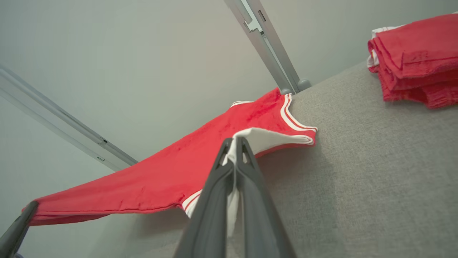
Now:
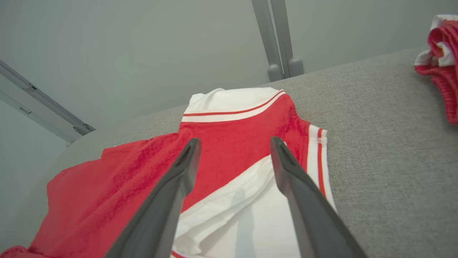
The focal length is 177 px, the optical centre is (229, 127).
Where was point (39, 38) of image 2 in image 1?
[109, 104]
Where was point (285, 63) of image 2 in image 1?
[294, 86]
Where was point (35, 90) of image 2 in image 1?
[106, 143]
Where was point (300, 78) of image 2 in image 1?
[295, 95]
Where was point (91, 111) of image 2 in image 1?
[146, 153]
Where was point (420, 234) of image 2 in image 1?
[362, 175]
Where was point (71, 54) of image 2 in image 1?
[131, 111]
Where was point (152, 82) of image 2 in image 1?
[190, 122]
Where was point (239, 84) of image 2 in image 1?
hidden
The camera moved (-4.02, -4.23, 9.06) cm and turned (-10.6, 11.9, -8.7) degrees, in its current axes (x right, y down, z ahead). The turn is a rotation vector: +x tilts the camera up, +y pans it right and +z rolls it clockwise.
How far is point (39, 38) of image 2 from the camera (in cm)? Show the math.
Match in image 1: (109, 104)
Lens distortion: too large to triangulate
Depth by eye ~ 54.8 cm
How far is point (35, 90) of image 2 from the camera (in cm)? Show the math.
Match in image 1: (106, 143)
Lens distortion: too large to triangulate
Depth by eye ~ 70.3 cm
